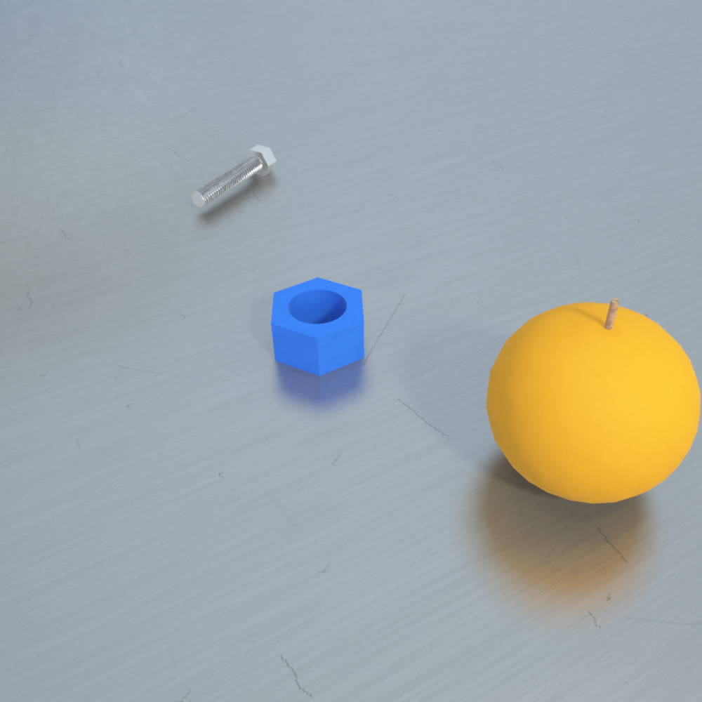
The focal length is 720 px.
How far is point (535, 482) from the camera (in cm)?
23.5
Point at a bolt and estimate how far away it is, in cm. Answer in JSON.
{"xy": [232, 178], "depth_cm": 42.5}
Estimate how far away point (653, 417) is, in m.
0.21
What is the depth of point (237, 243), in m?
0.39
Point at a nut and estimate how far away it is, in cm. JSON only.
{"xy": [319, 340], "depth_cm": 29.0}
